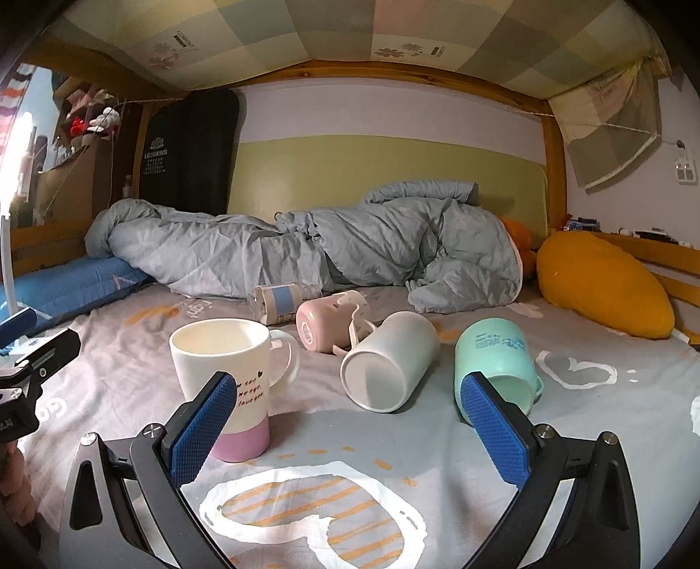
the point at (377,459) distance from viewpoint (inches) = 7
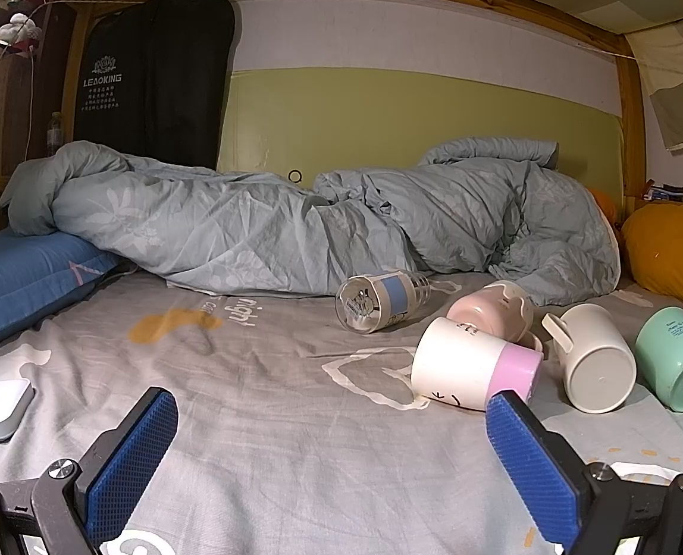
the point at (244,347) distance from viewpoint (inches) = 16
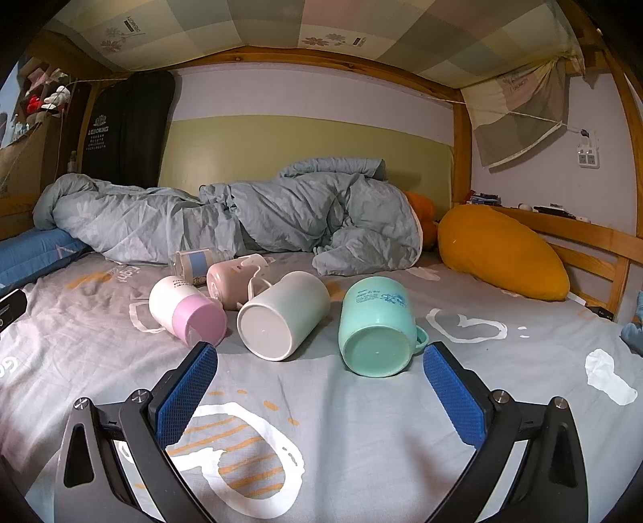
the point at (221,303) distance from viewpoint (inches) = 14
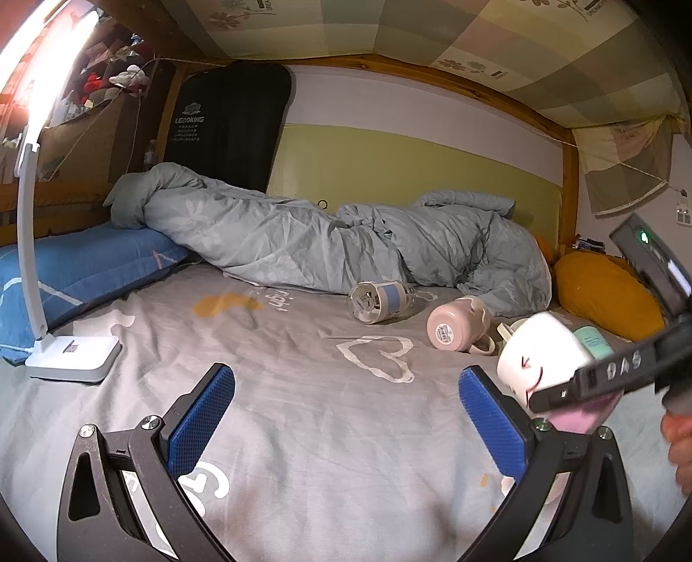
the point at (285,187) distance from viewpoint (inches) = 39
